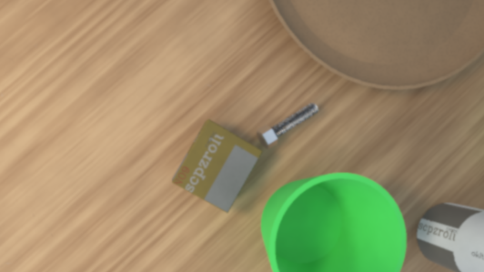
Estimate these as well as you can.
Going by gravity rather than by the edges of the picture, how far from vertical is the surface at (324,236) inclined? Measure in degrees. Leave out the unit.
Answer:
90
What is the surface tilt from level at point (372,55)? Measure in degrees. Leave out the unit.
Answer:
0
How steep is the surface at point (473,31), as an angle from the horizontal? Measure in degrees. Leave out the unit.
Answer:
29
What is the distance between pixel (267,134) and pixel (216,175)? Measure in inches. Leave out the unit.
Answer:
2.4
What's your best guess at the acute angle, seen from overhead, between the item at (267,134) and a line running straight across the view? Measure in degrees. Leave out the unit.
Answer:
31
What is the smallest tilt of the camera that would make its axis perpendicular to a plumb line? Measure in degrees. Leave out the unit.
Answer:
77
